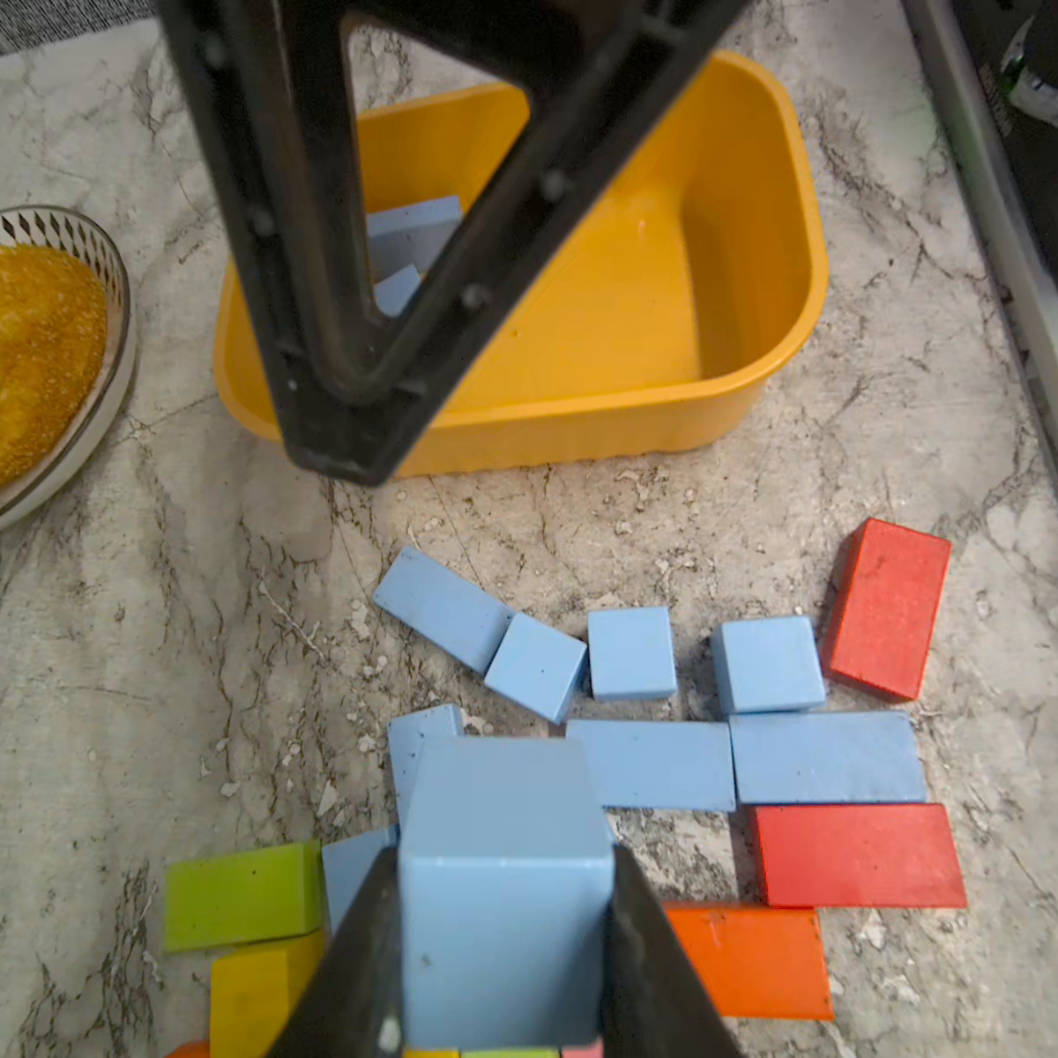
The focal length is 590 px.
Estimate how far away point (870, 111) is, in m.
0.294
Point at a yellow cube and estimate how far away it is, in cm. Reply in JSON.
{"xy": [264, 975], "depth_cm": 20.0}
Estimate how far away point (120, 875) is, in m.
0.246
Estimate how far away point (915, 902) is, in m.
0.185
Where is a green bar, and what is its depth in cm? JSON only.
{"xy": [240, 897], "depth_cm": 22.0}
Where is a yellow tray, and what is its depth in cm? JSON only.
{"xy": [675, 302], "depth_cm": 27.9}
